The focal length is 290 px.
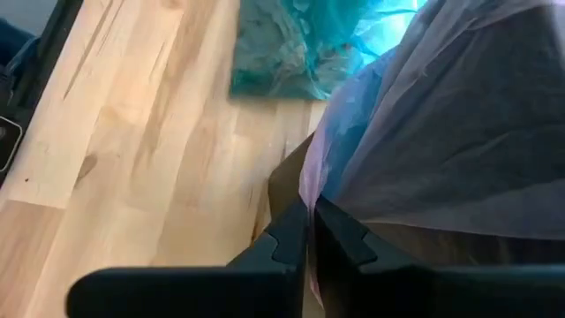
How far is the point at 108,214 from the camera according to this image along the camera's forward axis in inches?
10.59

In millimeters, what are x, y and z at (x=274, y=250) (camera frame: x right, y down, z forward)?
(-2, 20, 63)

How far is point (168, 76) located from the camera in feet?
1.015

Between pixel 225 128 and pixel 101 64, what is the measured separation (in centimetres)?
14.1

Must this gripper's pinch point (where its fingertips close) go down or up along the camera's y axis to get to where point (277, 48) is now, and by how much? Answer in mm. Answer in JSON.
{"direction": "up", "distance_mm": 133}

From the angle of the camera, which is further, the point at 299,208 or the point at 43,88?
the point at 43,88

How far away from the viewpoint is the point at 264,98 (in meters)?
0.335

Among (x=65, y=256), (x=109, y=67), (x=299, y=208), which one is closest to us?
(x=299, y=208)

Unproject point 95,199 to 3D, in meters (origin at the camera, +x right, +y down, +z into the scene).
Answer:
(-0.177, 0.037, 0.268)

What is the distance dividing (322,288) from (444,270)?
0.056 metres

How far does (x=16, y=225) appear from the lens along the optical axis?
247 mm

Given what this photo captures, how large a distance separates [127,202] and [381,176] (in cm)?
25.0

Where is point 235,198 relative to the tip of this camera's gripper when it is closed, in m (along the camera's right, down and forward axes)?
(-0.061, 0.023, 0.197)

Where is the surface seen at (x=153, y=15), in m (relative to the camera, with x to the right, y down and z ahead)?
(-0.145, -0.161, 0.317)

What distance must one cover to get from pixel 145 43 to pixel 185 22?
5.3 centimetres

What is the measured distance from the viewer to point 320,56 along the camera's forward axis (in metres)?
0.299

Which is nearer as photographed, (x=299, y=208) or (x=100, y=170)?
(x=299, y=208)

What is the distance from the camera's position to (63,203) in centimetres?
26.0

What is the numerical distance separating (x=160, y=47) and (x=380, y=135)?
286 millimetres

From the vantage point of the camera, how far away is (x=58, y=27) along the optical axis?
28.6cm

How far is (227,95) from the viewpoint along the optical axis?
324 mm

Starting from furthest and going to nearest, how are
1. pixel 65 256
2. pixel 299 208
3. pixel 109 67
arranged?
pixel 109 67 > pixel 65 256 > pixel 299 208

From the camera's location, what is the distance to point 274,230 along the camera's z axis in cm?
7.3

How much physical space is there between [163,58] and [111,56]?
0.167 feet

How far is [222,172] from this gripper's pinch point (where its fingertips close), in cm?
21.2

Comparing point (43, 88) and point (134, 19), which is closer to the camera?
point (43, 88)

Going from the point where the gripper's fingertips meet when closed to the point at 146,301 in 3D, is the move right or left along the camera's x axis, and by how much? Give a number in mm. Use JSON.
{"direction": "left", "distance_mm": 27}
